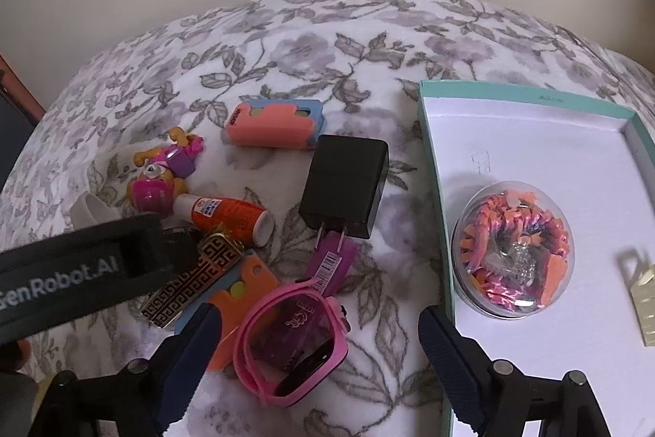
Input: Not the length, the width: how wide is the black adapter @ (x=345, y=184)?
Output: About 0.041 m across.
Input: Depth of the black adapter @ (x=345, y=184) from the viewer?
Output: Approximately 0.153 m.
